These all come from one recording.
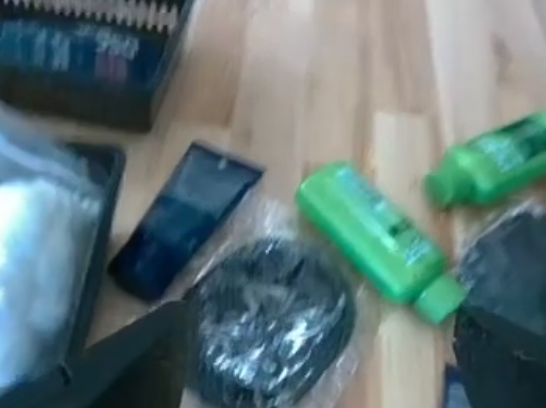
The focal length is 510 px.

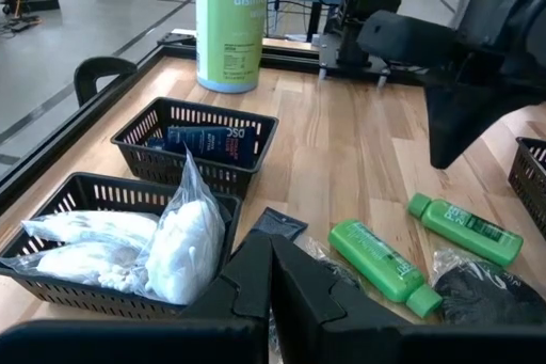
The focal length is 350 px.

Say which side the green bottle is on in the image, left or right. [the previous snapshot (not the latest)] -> right
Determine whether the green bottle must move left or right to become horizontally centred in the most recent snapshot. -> left
